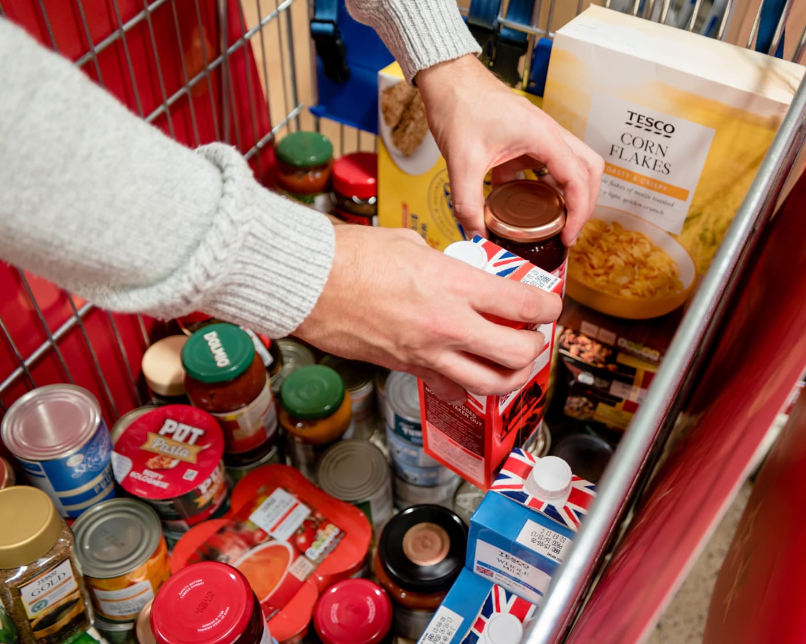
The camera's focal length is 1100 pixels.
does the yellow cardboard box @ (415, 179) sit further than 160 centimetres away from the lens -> Nope
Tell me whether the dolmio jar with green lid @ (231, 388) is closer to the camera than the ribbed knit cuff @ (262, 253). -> Nope
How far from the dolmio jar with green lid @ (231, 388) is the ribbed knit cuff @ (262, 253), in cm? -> 27.9 centimetres
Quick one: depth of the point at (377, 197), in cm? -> 102.8 centimetres
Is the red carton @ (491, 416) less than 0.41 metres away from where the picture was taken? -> Nope
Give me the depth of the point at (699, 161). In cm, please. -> 82.4 centimetres
